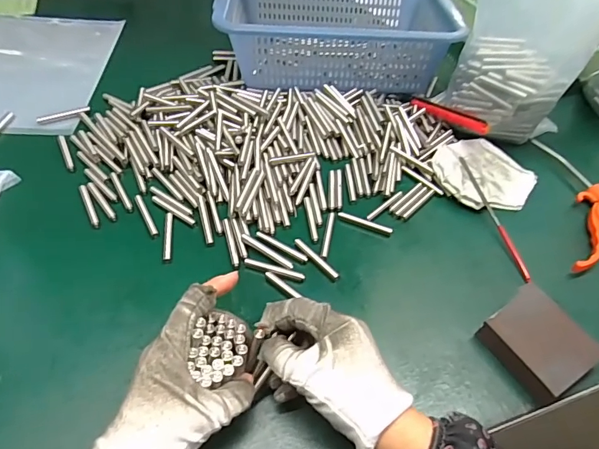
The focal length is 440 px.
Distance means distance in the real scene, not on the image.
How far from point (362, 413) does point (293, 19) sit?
2.056 ft

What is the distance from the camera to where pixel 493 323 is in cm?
35.9

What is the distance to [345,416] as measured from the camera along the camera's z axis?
277mm

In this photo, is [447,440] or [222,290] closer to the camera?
[447,440]

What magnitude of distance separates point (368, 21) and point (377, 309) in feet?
1.70

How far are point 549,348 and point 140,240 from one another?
14.88 inches

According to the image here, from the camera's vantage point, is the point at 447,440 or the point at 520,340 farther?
the point at 520,340

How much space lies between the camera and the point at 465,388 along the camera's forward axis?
13.81 inches

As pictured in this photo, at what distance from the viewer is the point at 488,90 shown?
1.683 ft

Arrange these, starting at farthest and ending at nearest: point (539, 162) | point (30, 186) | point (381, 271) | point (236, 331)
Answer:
point (539, 162), point (30, 186), point (381, 271), point (236, 331)

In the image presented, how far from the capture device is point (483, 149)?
21.29 inches

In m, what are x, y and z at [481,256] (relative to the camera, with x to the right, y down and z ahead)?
(0.189, 0.033, 0.445)

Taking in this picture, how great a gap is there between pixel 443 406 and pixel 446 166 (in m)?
0.26

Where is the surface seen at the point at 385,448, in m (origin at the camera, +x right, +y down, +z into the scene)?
(0.054, 0.140, 0.272)

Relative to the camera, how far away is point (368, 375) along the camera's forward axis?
283 millimetres

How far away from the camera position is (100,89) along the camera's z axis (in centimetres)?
60.3

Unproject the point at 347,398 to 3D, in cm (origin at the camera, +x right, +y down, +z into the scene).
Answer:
(3.1, 11.1, 27.9)

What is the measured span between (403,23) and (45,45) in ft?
1.75

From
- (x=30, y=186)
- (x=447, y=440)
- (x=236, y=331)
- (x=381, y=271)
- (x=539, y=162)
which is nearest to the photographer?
(x=447, y=440)

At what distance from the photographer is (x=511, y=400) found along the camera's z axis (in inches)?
13.67

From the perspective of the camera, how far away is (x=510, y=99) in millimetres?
497

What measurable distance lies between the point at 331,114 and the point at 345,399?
0.37 metres

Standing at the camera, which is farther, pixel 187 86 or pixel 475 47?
pixel 187 86
